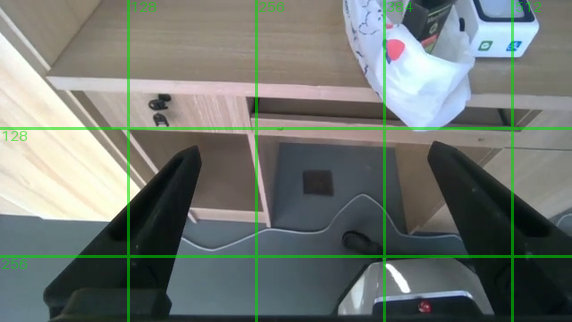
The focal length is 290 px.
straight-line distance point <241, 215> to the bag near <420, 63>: 31.3in
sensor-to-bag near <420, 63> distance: 13.3in
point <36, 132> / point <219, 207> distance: 20.5in
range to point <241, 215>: 39.9in
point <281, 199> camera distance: 44.0in
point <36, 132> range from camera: 23.8in
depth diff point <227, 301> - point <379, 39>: 22.5in
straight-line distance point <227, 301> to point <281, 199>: 15.4in
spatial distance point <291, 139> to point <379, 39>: 34.7in
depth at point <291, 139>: 48.8in
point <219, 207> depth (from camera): 38.7in
